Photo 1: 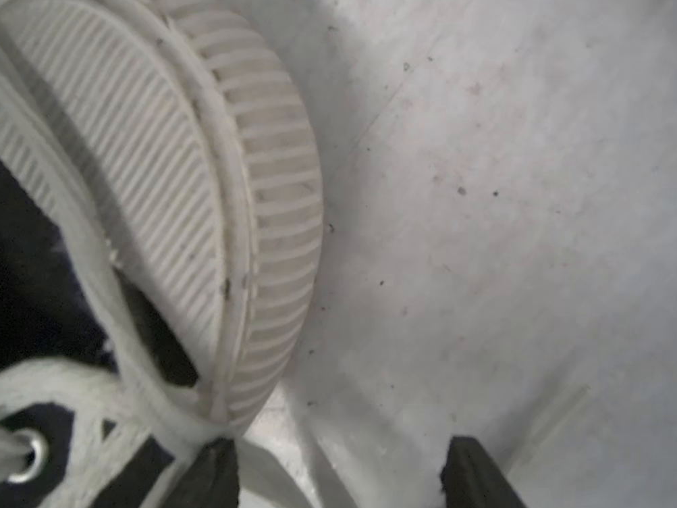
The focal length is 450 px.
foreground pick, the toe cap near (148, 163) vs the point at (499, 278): The toe cap near (148, 163).
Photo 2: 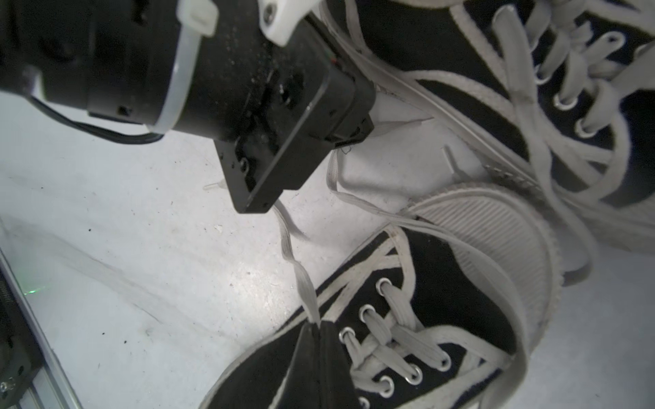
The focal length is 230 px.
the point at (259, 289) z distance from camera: 18.6 cm.
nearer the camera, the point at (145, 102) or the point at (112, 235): The point at (145, 102).
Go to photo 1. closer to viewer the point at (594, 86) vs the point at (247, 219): The point at (247, 219).
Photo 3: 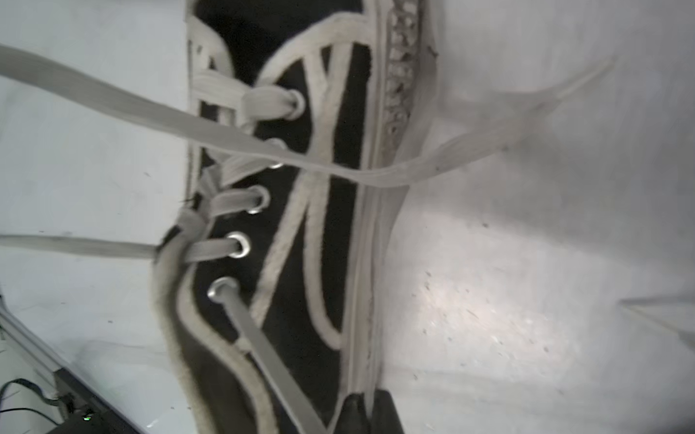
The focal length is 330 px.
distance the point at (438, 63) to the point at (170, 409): 36.1 cm.
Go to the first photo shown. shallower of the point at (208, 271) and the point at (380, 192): The point at (208, 271).
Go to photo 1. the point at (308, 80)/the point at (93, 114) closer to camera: The point at (93, 114).
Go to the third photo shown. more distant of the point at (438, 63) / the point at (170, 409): The point at (170, 409).
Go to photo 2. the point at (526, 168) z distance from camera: 11.7 cm.
